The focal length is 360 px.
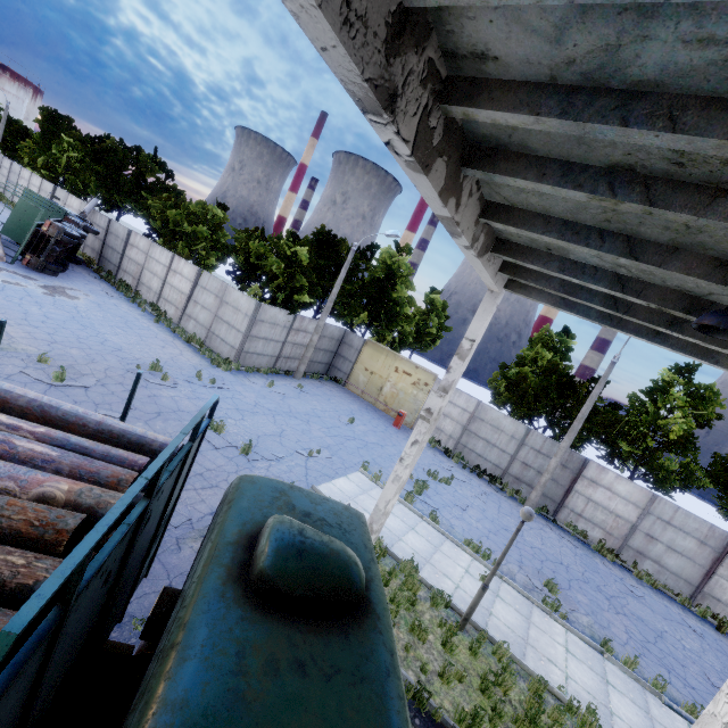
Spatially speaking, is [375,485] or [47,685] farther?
[375,485]

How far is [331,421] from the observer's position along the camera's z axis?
1831cm

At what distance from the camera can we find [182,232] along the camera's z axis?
25.2m

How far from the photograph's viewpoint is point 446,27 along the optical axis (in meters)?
3.12

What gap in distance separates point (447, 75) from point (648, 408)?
22.3 meters

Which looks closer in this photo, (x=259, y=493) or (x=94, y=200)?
(x=259, y=493)

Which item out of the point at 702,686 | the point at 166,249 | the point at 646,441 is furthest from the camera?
the point at 166,249

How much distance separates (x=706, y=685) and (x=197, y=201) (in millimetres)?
32825

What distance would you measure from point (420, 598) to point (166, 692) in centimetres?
857

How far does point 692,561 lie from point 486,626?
1391 cm

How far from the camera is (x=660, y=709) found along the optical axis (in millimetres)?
9227

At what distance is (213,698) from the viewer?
2.06 metres

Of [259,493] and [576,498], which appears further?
[576,498]

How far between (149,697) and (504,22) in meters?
5.13

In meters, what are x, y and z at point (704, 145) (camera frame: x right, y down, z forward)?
(2.49, -1.60, 2.66)

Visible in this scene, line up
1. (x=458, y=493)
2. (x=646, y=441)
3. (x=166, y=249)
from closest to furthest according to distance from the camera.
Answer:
(x=458, y=493) < (x=646, y=441) < (x=166, y=249)

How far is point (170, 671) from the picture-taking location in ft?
6.98

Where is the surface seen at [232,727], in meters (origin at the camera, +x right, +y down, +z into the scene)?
(-0.71, 1.96, 1.96)

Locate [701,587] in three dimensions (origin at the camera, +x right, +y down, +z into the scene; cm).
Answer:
(1500, 994, 1619)

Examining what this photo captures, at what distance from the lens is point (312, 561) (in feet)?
9.82

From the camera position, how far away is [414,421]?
76.6ft

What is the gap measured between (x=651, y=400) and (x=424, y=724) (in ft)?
70.1

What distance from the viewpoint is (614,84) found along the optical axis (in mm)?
2871
